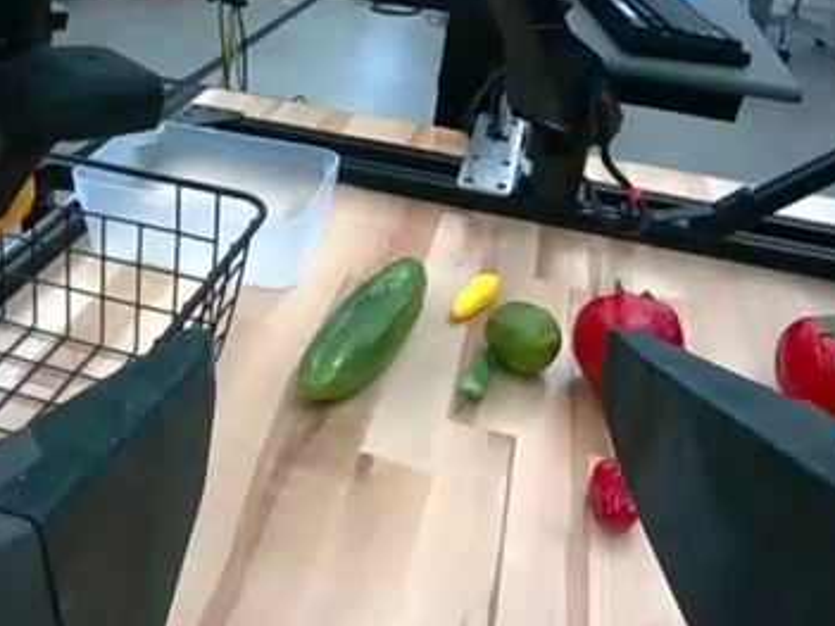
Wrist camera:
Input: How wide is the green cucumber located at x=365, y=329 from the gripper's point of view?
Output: Side to side, the width of the green cucumber located at x=365, y=329 is about 0.049 m.
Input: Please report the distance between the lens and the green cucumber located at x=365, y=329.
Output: Measured from the camera, the green cucumber located at x=365, y=329 is 0.497 m away.
